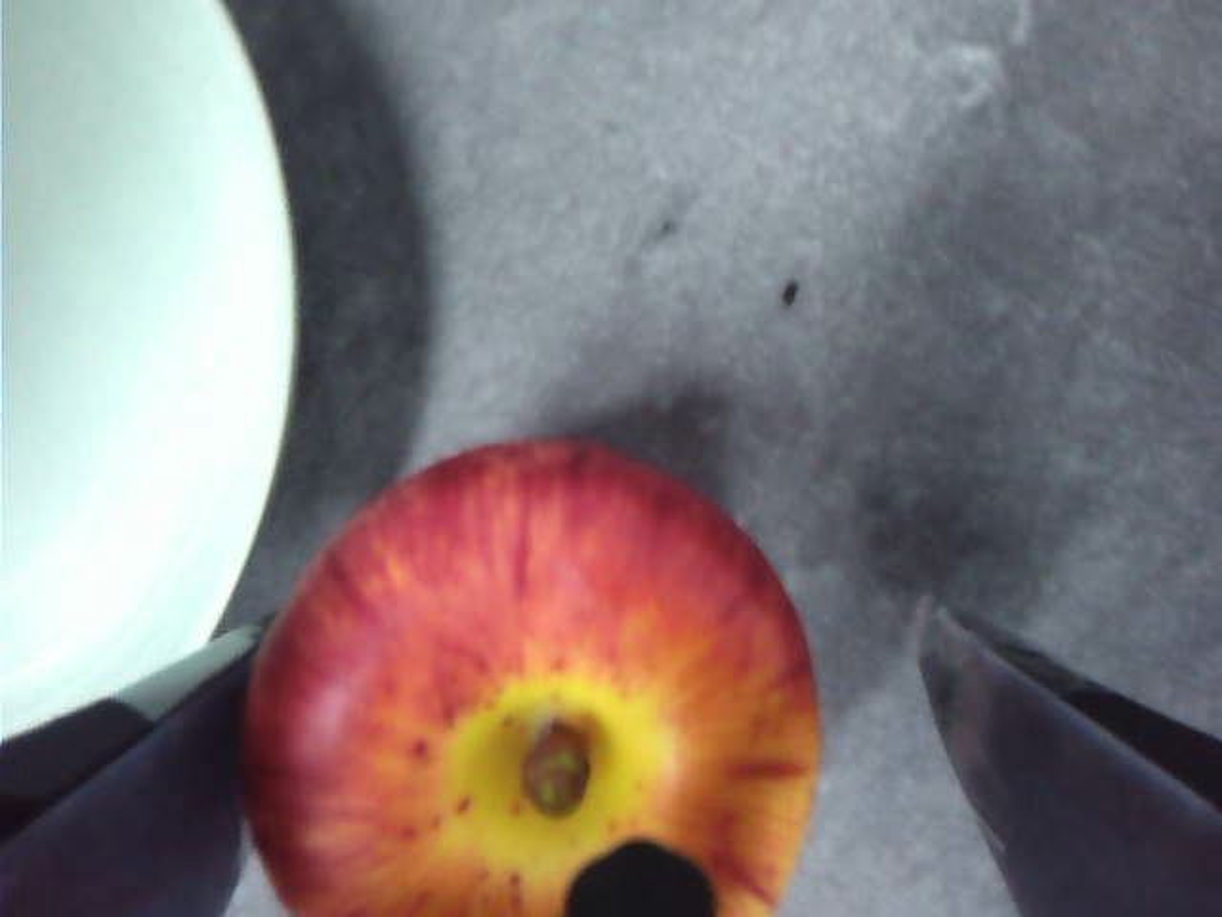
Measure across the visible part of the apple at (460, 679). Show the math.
Physical size ≈ 6.3 cm
Endpoints: (252, 679), (812, 679)
Size in pixels = 812 − 252 = 560 px
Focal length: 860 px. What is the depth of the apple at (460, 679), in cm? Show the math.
Distance from the camera = focal length × physical size / size in pixels = 860 × 6.3 / 560 = 9.7 cm
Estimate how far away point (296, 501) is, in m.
0.16
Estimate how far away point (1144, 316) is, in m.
0.14
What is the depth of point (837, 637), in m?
0.15
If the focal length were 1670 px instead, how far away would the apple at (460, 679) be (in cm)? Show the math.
Distance from the camera = focal length × physical size / size in pixels = 1670 × 6.3 / 560 = 18.8 cm
